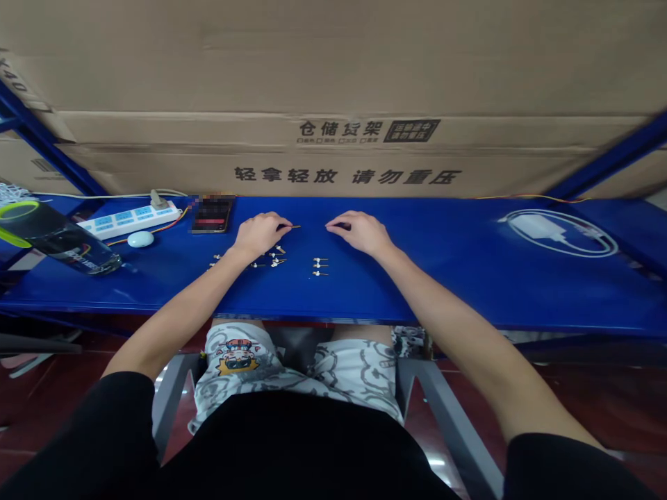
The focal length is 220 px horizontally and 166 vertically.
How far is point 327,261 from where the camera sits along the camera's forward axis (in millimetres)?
420

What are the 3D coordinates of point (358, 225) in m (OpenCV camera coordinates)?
(0.041, -0.058, 0.421)

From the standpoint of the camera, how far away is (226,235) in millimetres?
435

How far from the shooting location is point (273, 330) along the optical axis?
2.047 ft

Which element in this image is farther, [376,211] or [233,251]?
[376,211]

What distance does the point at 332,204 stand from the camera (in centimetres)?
58.3

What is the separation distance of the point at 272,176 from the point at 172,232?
0.282 m

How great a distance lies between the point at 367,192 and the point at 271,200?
239 millimetres

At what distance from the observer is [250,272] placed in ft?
1.246

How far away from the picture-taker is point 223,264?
1.039 ft

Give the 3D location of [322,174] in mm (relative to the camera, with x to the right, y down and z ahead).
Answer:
(-27, -222, 501)

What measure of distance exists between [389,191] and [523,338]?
44.84 inches

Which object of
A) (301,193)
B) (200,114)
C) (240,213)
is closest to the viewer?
(200,114)

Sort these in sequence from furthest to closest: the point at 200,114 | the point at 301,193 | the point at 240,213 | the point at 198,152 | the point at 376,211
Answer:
the point at 376,211 → the point at 301,193 → the point at 240,213 → the point at 198,152 → the point at 200,114

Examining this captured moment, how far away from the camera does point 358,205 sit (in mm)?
611

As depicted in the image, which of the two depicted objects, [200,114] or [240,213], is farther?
[240,213]

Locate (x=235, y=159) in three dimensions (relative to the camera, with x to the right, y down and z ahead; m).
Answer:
(-0.201, -0.253, 0.426)

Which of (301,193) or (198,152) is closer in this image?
(198,152)

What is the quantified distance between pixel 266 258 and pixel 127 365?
27.1 centimetres

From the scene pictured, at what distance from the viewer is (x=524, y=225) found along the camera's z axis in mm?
576

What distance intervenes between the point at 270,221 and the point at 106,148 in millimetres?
401

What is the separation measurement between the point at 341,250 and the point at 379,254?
7.9cm

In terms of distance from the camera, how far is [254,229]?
14.12 inches
